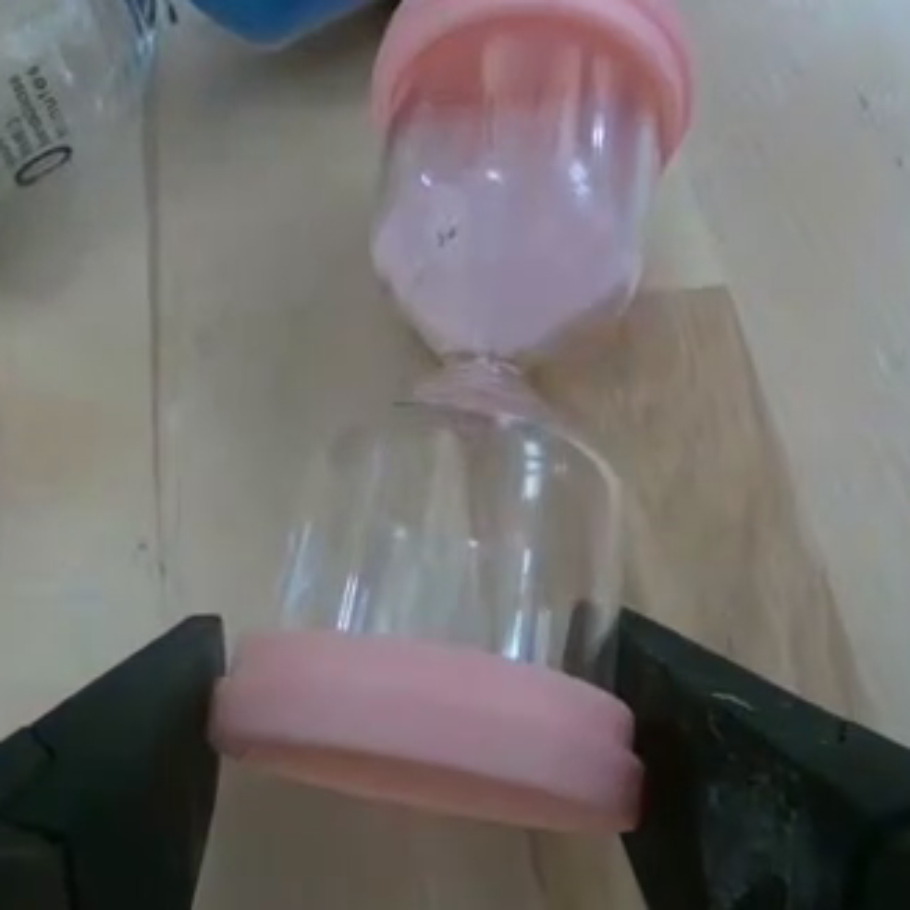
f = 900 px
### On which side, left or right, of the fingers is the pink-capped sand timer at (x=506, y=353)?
Looks like right.

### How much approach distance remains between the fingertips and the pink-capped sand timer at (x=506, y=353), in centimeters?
The pink-capped sand timer at (x=506, y=353): 1.4 centimeters.

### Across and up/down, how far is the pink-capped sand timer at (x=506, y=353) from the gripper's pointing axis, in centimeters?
It's 1.2 centimeters to the right and 3.4 centimeters up in the gripper's frame.

